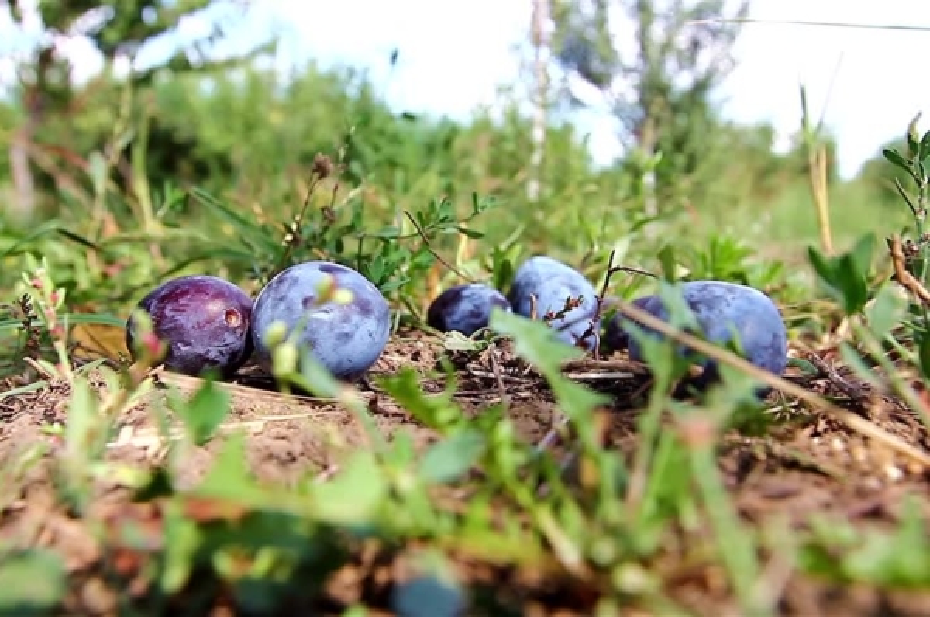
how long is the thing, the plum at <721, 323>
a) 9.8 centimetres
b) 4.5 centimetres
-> b) 4.5 centimetres
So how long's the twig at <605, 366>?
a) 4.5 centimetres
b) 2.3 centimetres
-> b) 2.3 centimetres
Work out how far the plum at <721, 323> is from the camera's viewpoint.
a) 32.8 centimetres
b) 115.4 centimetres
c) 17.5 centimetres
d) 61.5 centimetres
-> a) 32.8 centimetres
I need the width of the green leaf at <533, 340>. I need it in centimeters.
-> 0.9 centimetres.
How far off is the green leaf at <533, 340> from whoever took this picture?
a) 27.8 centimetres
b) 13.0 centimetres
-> a) 27.8 centimetres
